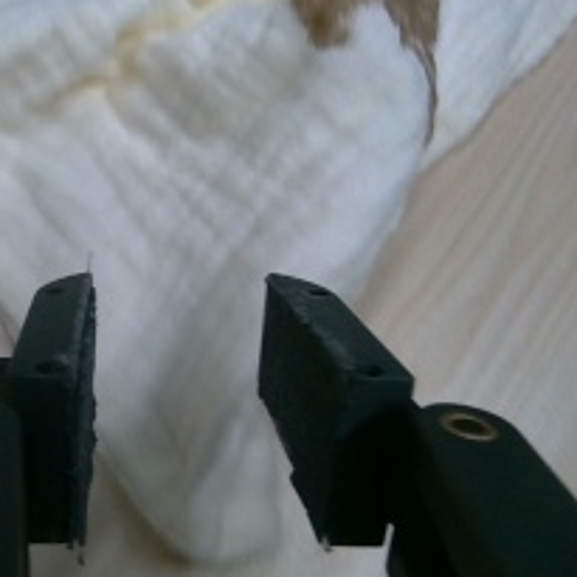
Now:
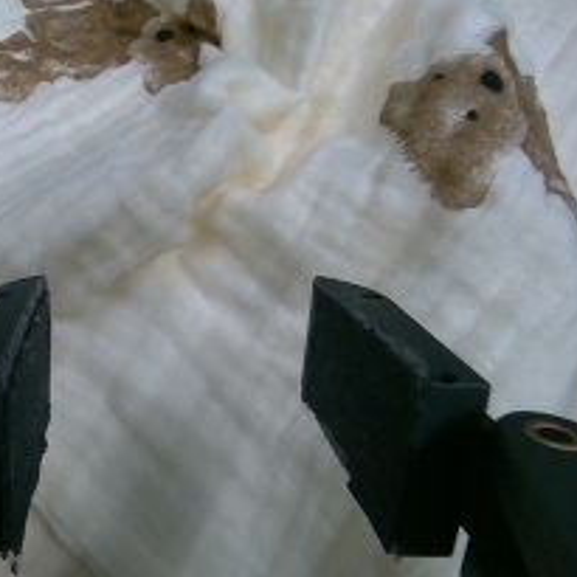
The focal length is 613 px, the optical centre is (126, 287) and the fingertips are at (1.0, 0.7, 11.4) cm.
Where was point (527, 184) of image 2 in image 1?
[382, 33]
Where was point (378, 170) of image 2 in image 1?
[269, 17]
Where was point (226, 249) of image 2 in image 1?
[143, 83]
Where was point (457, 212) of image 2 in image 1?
[323, 51]
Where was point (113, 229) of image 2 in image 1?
[47, 49]
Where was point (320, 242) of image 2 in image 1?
[217, 75]
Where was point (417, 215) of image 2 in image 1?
[295, 54]
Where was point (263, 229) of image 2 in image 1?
[171, 61]
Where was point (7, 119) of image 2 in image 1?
out of view
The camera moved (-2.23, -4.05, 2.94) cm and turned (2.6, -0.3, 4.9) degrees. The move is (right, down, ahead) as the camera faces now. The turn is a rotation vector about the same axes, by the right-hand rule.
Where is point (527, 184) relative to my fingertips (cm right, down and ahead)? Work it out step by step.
Same point in image 1: (382, 33)
Lens distortion: small
With the camera's turn undone = (382, 33) rotated by (-2.6, 0.3, -4.9) degrees = (360, 44)
Disparity in x = 360 - 527 = -167 px
Pixels from centre = 360 - 126 = 234 px
Depth = (focal length × move right - pixels from centre × move ahead) / disparity = (613 × (-2.23) - 234 × 2.94) / (-167) = (-1366.99 - 687.96) / (-167) = -2054.95 / (-167) = 12.3 cm
Right of the camera = (x - centre x) × depth / focal length = (527 - 126) × 12.3 / 613 = 8.0 cm
Down from the camera = (y - centre y) × depth / focal length = (184 - 287) × 12.3 / 613 = -2.1 cm
From the fingertips = (right, down, depth) - fingertips = (8.0, -2.1, 12.3) - (1.0, 0.7, 11.4) = (7.0, -2.8, 0.9) cm
If I closed now, would that point be between the fingertips? no
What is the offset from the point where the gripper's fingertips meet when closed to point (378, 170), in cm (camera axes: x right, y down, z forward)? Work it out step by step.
Same point in image 1: (269, 17)
Lens distortion: small
With the camera's turn undone = (269, 17) rotated by (-2.6, 0.3, -4.9) degrees = (248, 38)
Disparity in y = 38 - 170 = -132 px
Pixels from centre = 38 - 287 = -249 px
Depth = (focal length × move down - pixels from centre × move ahead) / disparity = (613 × (-4.05) - (-249) × 2.94) / (-132) = (-2482.65 - (-732.06)) / (-132) = -1750.59 / (-132) = 13.3 cm
Right of the camera = (x - centre x) × depth / focal length = (378 - 126) × 13.3 / 613 = 5.5 cm
Down from the camera = (y - centre y) × depth / focal length = (170 - 287) × 13.3 / 613 = -2.5 cm
From the fingertips = (right, down, depth) - fingertips = (5.5, -2.5, 13.3) - (1.0, 0.7, 11.4) = (4.5, -3.2, 1.9) cm
If I closed now, would that point be between the fingertips? no
